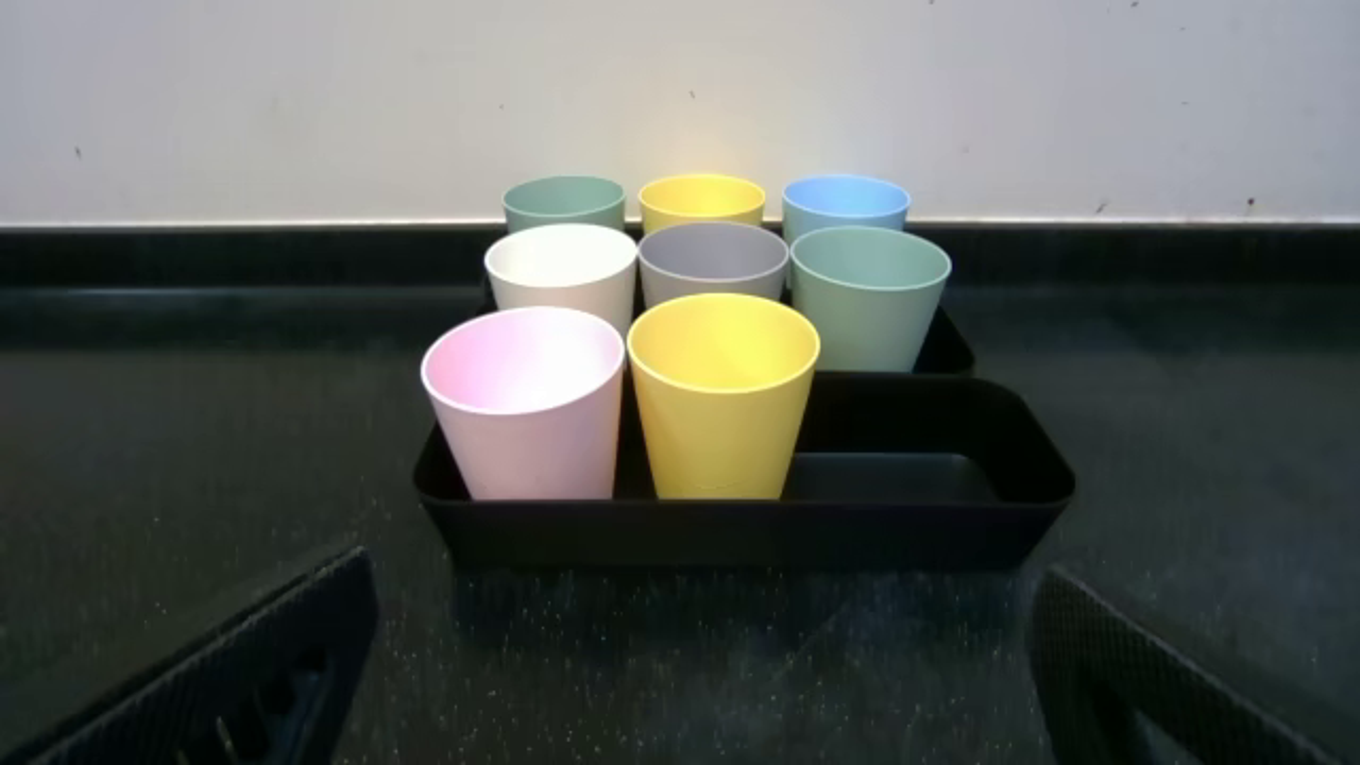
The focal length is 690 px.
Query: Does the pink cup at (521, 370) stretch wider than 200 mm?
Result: No
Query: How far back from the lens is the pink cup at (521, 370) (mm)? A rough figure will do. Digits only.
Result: 286
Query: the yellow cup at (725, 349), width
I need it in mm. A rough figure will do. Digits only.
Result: 61
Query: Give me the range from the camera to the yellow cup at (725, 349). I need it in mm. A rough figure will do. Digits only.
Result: 295
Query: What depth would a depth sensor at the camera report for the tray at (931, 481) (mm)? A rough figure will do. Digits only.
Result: 326
